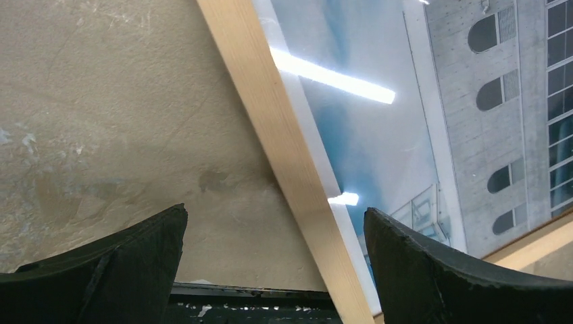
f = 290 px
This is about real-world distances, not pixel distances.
Input: How long would a straight line from point (385, 79) to point (551, 65) be? Roughly is fine.
Output: Roughly 12 centimeters.
Input: Tell me how far into the scene point (385, 79) sits, measured from the camera. Roughly is fine.
Output: Roughly 16 centimeters.
Input: Depth-wise, which is further back, point (317, 158) or point (180, 217)?
Output: Point (317, 158).
Input: Can you tell how far point (515, 90) is from the camera? Roughly is fine.
Output: Roughly 18 centimeters.
